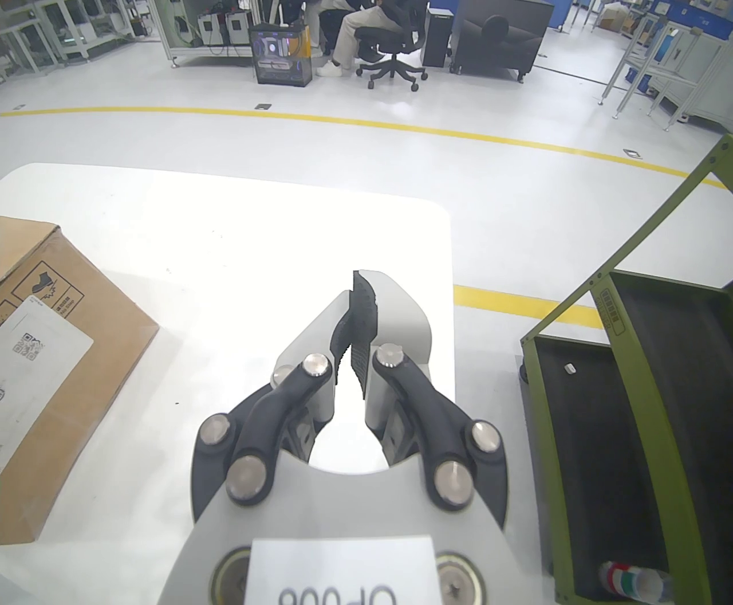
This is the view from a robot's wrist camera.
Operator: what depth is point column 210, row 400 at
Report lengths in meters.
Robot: About 0.291 meters.
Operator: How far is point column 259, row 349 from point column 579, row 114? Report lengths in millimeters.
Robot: About 3201 millimeters.
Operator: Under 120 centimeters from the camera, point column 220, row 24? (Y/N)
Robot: N.
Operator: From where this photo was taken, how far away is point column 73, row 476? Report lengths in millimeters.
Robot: About 245 millimeters.
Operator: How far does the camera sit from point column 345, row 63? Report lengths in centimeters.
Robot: About 246.0 centimeters.
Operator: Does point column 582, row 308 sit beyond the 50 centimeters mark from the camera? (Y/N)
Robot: Y.
